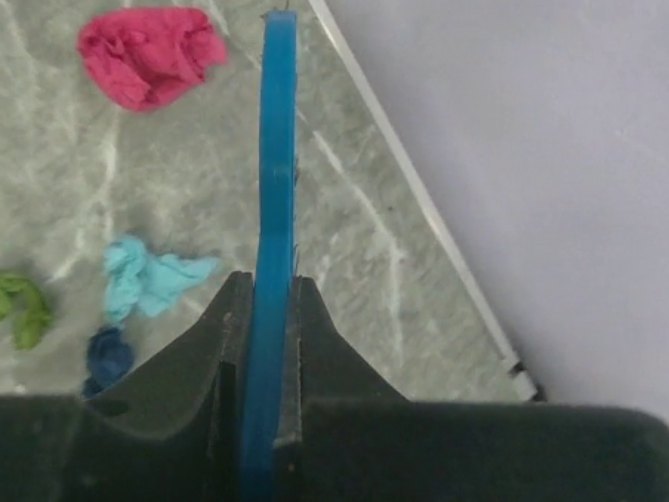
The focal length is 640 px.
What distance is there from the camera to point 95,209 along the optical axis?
1.117 feet

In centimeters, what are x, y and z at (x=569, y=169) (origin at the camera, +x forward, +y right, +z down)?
(36.8, 13.2, -4.6)

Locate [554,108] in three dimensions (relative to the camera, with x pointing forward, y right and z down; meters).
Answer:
(0.350, 0.119, -0.077)

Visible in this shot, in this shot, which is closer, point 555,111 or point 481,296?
point 555,111

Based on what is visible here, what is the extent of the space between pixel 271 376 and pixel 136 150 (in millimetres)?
288

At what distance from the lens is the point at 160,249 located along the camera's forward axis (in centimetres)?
35.7

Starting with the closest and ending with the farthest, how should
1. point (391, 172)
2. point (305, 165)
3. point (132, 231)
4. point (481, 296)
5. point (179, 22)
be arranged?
point (179, 22), point (132, 231), point (305, 165), point (391, 172), point (481, 296)

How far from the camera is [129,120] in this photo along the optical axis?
34.8cm

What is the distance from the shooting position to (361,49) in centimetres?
42.8

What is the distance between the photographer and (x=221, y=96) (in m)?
0.373

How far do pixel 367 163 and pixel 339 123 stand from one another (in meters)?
0.032

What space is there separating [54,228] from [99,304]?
47 millimetres

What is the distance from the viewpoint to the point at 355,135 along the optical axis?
415 mm

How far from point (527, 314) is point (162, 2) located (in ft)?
1.082

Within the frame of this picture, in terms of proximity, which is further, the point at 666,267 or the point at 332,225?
the point at 332,225

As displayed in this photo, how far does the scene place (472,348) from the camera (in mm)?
459

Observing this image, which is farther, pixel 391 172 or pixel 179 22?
pixel 391 172

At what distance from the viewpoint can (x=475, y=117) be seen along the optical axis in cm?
40.0

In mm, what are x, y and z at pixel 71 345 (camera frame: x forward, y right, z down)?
(336, -139, 50)

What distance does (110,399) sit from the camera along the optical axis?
78mm

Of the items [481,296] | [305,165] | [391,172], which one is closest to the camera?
[305,165]

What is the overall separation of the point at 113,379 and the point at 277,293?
0.777 ft

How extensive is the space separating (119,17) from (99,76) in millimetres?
33
